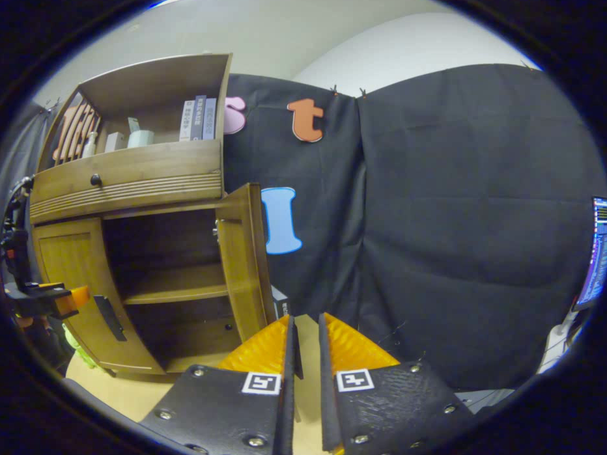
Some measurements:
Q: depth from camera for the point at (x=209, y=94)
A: 59.5 centimetres from the camera.
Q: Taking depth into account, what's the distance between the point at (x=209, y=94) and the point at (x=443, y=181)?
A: Best guess: 97.9 centimetres.
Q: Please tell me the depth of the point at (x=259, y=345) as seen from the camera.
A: Looks like 9.5 centimetres.
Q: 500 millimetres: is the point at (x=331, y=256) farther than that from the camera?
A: yes
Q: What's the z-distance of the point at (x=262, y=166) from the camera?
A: About 84.5 centimetres.
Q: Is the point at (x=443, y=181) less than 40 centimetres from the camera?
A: no
